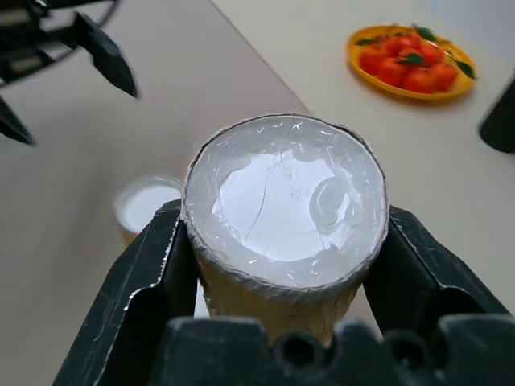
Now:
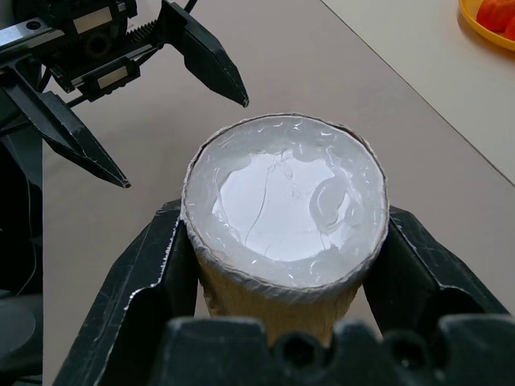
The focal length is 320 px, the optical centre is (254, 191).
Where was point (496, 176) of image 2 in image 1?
hidden
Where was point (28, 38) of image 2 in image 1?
out of view
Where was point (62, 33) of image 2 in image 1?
out of view
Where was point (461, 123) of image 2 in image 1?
hidden
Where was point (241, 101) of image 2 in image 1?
[133, 94]
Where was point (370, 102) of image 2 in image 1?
hidden
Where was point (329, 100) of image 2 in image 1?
[238, 116]
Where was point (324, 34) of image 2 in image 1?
[243, 64]
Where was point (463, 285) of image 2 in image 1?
on the gripper
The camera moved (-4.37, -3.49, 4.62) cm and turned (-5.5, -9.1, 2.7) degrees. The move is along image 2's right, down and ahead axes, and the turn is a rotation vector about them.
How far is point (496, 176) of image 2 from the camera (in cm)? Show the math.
Match in image 1: hidden, so can't triangulate
Depth ≈ 26.9 cm
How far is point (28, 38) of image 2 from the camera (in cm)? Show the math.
Match in image 1: out of view, so can't triangulate
Depth ≈ 13.4 cm
